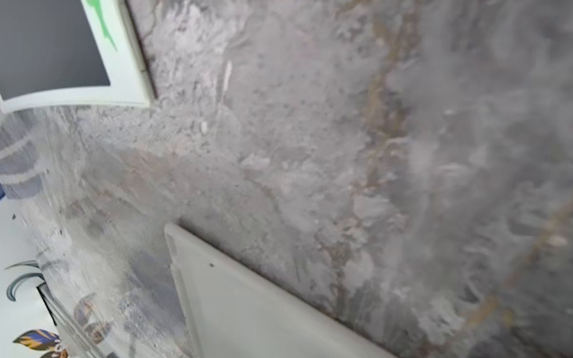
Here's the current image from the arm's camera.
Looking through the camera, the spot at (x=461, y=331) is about 0.087m away.
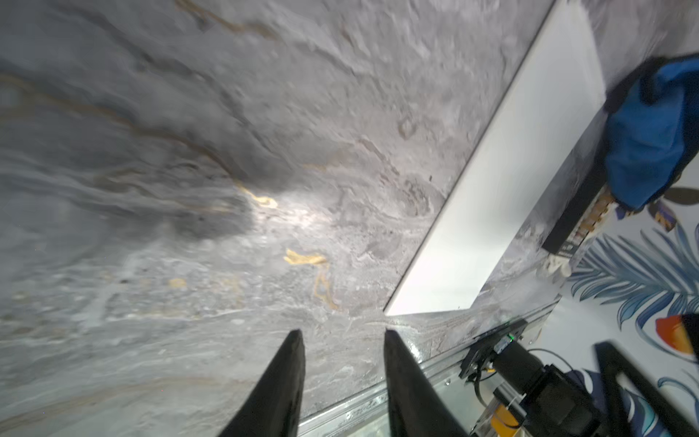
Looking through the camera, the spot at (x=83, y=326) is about 0.100m away.
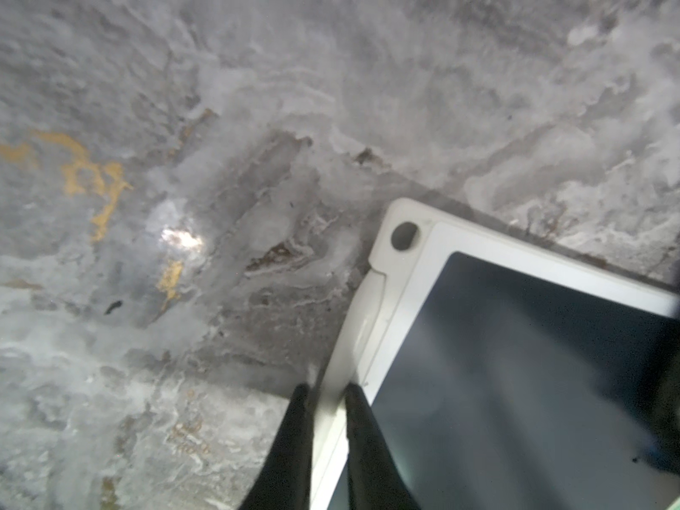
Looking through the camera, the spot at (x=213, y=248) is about 0.069m away.
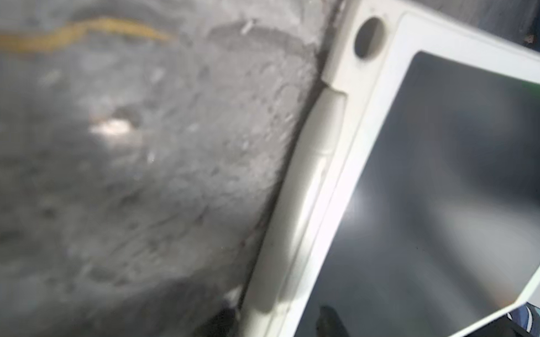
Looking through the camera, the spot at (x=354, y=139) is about 0.074m away.
